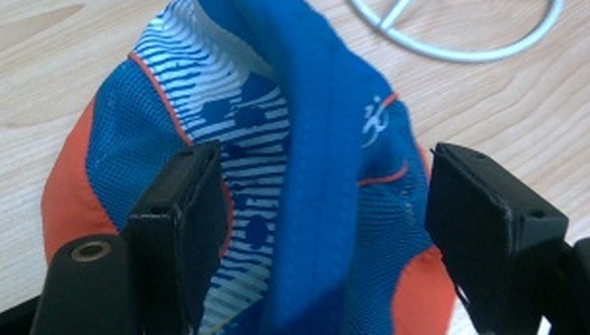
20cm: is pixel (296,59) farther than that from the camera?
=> no
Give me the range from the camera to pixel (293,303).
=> 8.4cm
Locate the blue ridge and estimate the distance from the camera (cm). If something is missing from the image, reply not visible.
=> (304,91), 9.3cm
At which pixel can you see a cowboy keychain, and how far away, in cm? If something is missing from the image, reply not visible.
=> not visible
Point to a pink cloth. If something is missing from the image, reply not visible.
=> not visible
